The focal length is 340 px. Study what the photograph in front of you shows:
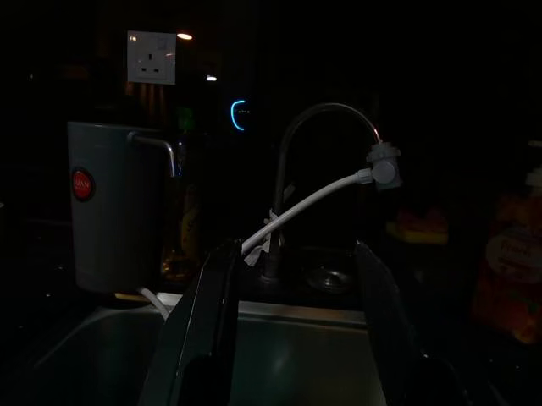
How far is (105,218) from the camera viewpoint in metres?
0.463

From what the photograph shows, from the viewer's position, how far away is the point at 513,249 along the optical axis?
456mm

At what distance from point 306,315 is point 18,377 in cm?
35.2

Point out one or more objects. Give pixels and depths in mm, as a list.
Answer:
- white wall socket (152, 57): 570 mm
- tap (281, 173): 538 mm

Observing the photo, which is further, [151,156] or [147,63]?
[147,63]

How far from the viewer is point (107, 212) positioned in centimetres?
46.2

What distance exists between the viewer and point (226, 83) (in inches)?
22.64

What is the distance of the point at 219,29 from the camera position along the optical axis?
0.558 meters

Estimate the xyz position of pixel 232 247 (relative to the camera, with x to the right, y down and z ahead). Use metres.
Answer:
(-0.011, 0.015, 0.100)

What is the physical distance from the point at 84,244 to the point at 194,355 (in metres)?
0.481

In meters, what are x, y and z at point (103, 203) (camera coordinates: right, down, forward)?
(-0.223, 0.011, 0.457)

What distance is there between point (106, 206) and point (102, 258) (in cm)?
7.6

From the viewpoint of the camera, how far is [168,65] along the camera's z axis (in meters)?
0.572

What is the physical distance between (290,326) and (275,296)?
0.053m

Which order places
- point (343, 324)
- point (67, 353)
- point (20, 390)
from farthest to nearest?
point (343, 324), point (67, 353), point (20, 390)

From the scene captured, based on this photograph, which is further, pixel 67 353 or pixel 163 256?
pixel 163 256

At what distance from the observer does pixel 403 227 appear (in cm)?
53.1

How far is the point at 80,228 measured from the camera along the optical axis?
0.474 meters
